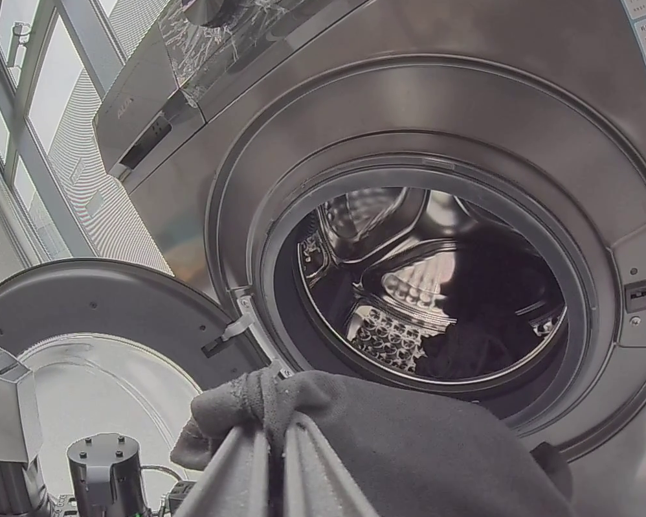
the point at (23, 15) camera distance = 1184 mm
the point at (39, 129) z-depth = 1753 mm
lens-to-point at (374, 310) distance = 673 mm
the point at (66, 192) depth (from camera) = 1972 mm
nearest pick (the point at (0, 169), the point at (181, 346)) = the point at (181, 346)
the point at (207, 197) depth from viewpoint = 329 mm
the point at (23, 15)–the point at (374, 310) distance = 2436 mm
